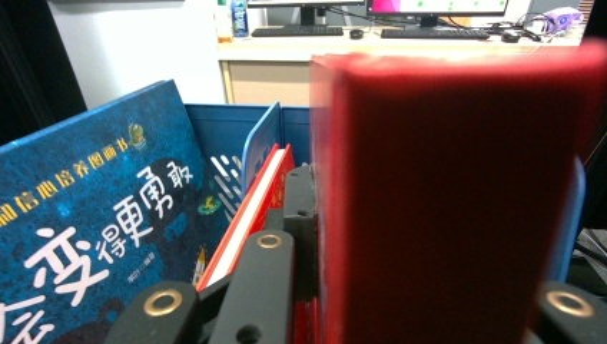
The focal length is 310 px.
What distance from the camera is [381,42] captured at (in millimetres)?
1307

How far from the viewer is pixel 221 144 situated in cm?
26.5

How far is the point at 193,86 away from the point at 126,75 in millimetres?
327

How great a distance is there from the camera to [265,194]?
17.5 cm

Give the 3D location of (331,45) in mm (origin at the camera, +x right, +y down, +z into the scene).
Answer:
(121, -532, 1302)

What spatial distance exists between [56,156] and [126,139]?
4.1 centimetres

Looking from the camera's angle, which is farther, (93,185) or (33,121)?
(33,121)

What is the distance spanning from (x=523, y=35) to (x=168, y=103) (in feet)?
4.933

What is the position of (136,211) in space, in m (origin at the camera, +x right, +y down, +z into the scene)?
(-0.099, 0.023, 0.184)

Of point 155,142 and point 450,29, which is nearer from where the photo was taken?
point 155,142

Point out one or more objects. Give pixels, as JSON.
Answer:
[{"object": "red book", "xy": [458, 215]}]

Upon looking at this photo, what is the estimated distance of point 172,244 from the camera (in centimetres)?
21.2

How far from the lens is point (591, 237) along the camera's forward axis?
1.254m

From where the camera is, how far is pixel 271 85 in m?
1.386

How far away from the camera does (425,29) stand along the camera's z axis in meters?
1.442

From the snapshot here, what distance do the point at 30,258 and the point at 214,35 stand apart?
1.338 meters

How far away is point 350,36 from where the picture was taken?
4.602 ft

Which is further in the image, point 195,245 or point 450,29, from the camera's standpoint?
point 450,29
